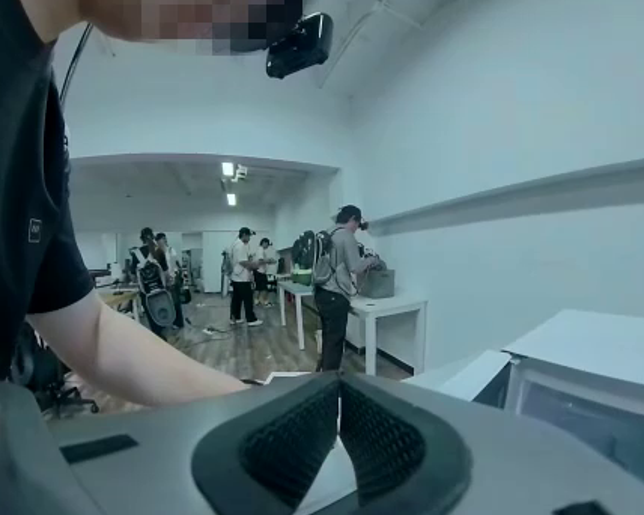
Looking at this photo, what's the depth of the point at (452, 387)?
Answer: 0.5 feet.
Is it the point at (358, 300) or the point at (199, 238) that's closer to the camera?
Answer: The point at (358, 300).
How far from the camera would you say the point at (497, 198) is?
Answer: 3.6 feet.
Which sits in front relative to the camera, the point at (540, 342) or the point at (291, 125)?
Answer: The point at (540, 342).
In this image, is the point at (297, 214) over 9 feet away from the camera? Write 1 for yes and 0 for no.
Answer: 1
